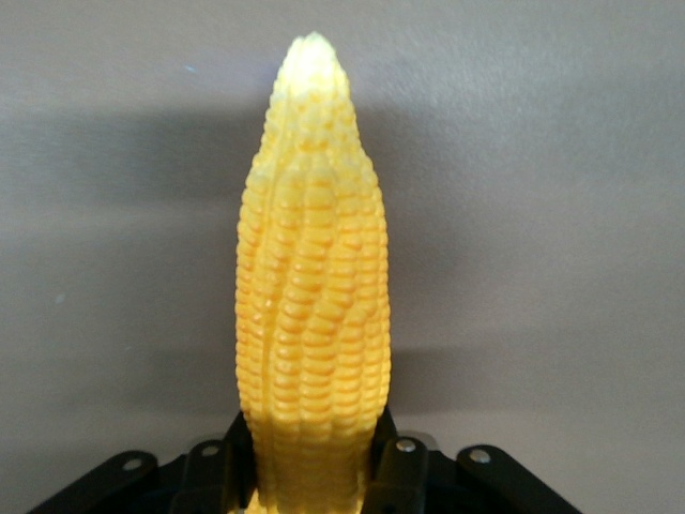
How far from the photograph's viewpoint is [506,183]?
136mm

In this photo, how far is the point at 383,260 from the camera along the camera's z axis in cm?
11.5

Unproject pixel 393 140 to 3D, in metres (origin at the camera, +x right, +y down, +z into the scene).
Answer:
(0.015, -0.038, 0.132)

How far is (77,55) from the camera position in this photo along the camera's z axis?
12.6 cm

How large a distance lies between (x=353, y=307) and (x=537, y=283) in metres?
0.075

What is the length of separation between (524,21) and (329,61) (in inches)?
2.42

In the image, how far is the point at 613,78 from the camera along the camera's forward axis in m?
0.126

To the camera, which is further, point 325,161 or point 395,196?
point 395,196

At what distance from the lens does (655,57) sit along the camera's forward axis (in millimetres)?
124

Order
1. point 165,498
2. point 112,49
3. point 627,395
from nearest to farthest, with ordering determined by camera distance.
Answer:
point 165,498, point 112,49, point 627,395

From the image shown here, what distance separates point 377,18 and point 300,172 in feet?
0.185

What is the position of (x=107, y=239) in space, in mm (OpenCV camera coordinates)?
(-83, -7, 144)

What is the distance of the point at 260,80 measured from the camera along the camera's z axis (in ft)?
0.419

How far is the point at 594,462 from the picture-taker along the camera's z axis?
0.169 m

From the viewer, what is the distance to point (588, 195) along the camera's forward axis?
0.136m

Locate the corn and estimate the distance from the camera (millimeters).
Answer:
[311,288], 107 millimeters

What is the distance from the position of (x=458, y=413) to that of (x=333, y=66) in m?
0.133

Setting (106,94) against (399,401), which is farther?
(399,401)
